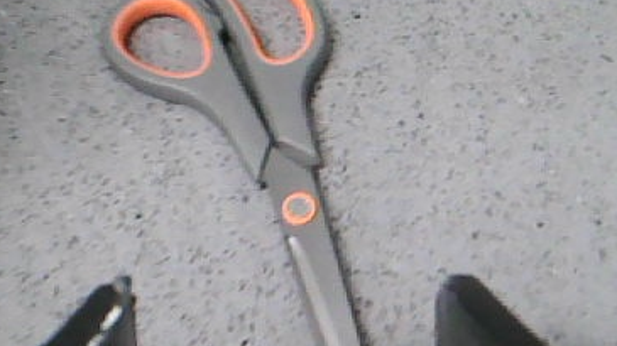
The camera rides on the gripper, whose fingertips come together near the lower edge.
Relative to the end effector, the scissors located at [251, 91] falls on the left.
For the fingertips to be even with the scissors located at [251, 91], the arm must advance 17.9cm.
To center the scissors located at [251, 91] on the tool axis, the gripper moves 1.0cm left and 2.5cm down.
